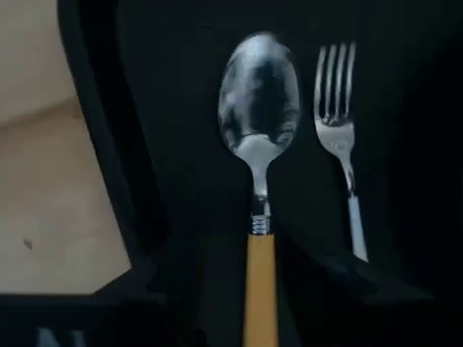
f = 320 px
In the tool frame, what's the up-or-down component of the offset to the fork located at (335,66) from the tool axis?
up: 54 millimeters
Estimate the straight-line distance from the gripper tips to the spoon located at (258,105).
roughly 64 millimeters
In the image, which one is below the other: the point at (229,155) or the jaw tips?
the jaw tips
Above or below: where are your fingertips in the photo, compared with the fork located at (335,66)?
below
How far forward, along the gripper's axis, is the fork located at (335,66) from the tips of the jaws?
roughly 64 millimeters
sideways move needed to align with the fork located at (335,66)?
right: 46 millimeters
